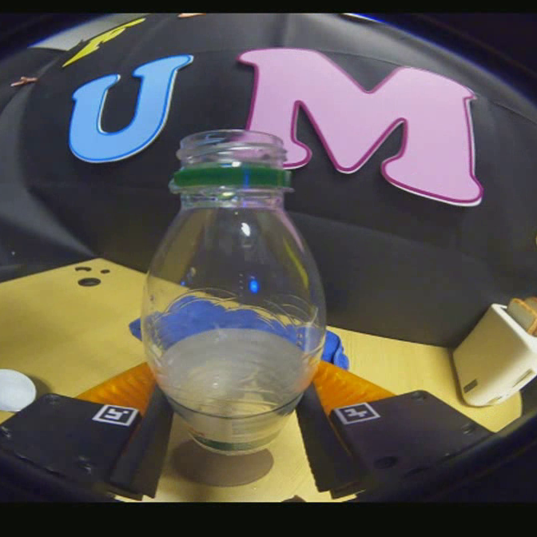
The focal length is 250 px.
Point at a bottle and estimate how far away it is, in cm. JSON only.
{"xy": [233, 292], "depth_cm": 7.5}
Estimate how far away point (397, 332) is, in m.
0.39
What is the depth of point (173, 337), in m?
0.08
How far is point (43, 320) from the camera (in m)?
0.35
